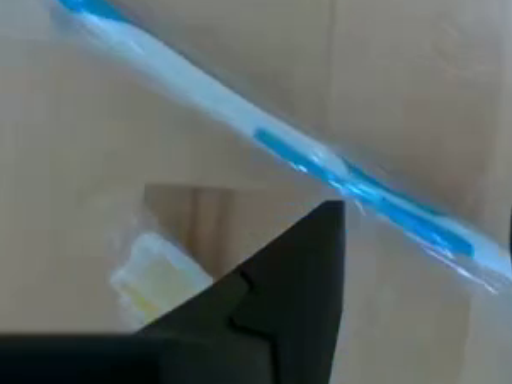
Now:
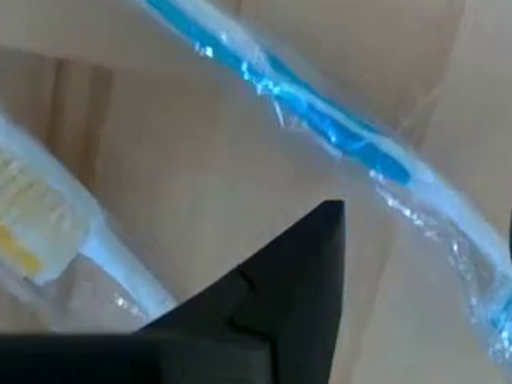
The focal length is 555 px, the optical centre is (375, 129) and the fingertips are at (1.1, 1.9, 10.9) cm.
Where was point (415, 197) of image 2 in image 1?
[480, 265]
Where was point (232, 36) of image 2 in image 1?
[319, 154]
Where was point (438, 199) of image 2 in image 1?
[499, 265]
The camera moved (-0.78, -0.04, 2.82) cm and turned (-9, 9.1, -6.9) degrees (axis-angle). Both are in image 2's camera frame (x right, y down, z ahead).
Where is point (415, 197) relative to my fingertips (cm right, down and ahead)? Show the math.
Match in image 1: (480, 265)
Lens distortion: small
With the camera's turn undone = (480, 265) rotated by (9, -9.1, 6.9) degrees = (378, 180)
Shift in x = 378 - 415 = -37 px
Pixels from centre = 378 - 375 = 3 px
Depth = (focal length · move right - pixels from centre · move ahead) / shift = (555 · (-0.78) - 3 · 2.82) / (-37) = (-432.9 - 8.46) / (-37) = -441.36 / (-37) = 11.9 cm
Right of the camera = (x - centre x) · depth / focal length = (415 - 375) · 11.9 / 555 = 0.9 cm
Down from the camera = (y - centre y) · depth / focal length = (197 - 129) · 11.9 / 555 = 1.5 cm
Offset = (right, down, depth) - fingertips = (0.9, 1.5, 11.9) - (1.1, 1.9, 10.9) = (-0.2, -0.4, 1.0) cm
If I closed now, would that point be between the fingertips? maybe
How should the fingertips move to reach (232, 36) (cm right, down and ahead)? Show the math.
Match in image 1: (319, 154)
Lens distortion: small
With the camera's turn undone = (319, 154) rotated by (9, -9.1, 6.9) degrees = (230, 53)
Shift in y = 53 - 36 = 17 px
Pixels from centre = 53 - 129 = -76 px
Depth = (focal length · move down - pixels from centre · move ahead) / shift = (555 · (-0.04) - (-76) · 2.82) / 17 = (-22.2 - (-214.32)) / 17 = 192.12 / 17 = 11.3 cm
Right of the camera = (x - centre x) · depth / focal length = (232 - 375) · 11.3 / 555 = -2.9 cm
Down from the camera = (y - centre y) · depth / focal length = (36 - 129) · 11.3 / 555 = -1.9 cm
Offset = (right, down, depth) - fingertips = (-2.9, -1.9, 11.3) - (1.1, 1.9, 10.9) = (-4.0, -3.8, 0.4) cm
If I closed now, would that point be between the fingertips? no
